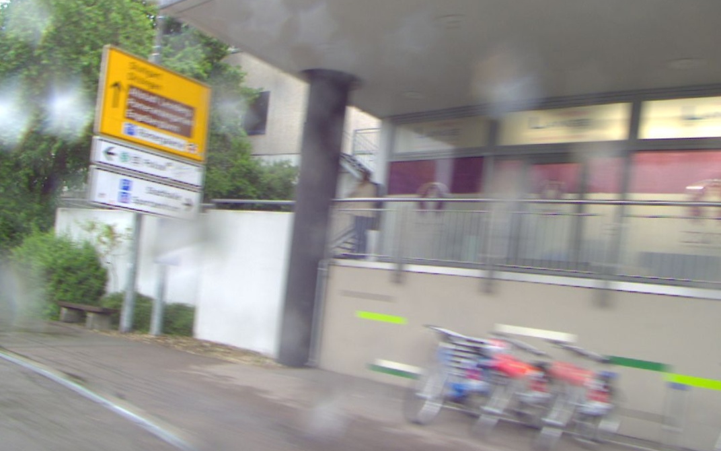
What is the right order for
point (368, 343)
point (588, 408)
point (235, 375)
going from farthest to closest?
point (368, 343), point (235, 375), point (588, 408)

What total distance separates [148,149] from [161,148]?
0.97ft

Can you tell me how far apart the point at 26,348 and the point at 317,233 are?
17.0 ft

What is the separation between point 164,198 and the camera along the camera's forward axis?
13361mm

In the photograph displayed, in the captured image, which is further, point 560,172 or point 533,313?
point 560,172

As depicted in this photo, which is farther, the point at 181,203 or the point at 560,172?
the point at 181,203

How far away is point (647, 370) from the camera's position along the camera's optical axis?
815cm

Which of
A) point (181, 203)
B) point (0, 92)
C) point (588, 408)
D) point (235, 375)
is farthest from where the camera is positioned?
point (0, 92)

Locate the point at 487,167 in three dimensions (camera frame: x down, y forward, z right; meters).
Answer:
(-0.99, 12.31, 2.31)

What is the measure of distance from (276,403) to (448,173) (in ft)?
20.9

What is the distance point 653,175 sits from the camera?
10.6 meters

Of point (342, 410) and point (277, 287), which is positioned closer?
point (342, 410)

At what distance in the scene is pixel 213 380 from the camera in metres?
9.43

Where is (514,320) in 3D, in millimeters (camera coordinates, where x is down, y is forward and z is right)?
(1271, 9230, 2152)

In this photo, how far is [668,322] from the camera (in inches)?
319

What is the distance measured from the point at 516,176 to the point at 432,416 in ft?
18.8

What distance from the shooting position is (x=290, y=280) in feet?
37.9

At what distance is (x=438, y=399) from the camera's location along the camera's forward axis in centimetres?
756

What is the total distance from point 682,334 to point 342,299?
5.37 metres

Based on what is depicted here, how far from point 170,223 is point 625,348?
9043 mm

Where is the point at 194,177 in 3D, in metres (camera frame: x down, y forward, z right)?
(-0.95, 13.91, -3.47)

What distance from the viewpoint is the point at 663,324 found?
26.7ft

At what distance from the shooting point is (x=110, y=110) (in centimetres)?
1244
